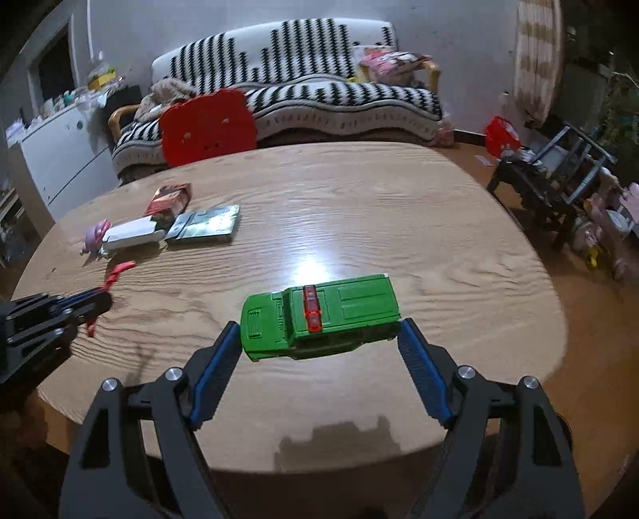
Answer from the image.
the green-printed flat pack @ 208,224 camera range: 29 centimeters
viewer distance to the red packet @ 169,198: 32 centimeters
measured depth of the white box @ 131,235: 26 centimeters
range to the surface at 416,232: 28 centimeters
